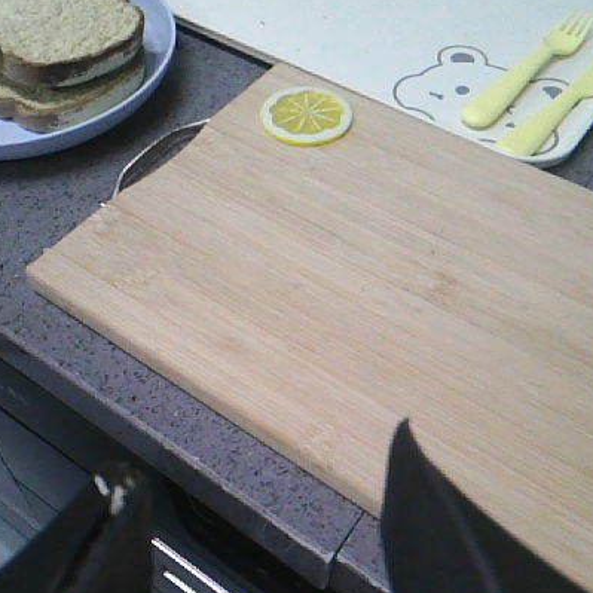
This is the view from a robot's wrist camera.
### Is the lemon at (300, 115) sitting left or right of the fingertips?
Right, that's it.

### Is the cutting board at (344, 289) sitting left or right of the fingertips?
Right, that's it.

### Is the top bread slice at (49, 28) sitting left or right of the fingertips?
Left, that's it.

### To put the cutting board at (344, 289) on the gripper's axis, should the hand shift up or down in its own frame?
To aim directly at the cutting board at (344, 289), the end effector must shift, in its own frame, down.

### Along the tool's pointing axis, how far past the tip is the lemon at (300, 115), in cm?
It's 37.9 centimeters.

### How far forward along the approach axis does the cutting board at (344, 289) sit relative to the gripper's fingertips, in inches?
10.3 inches ahead.

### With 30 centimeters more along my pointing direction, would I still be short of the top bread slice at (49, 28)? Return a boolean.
True

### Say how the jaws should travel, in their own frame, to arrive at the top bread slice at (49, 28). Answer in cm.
Move 13.0 centimeters left, 7.4 centimeters up and 39.5 centimeters forward.

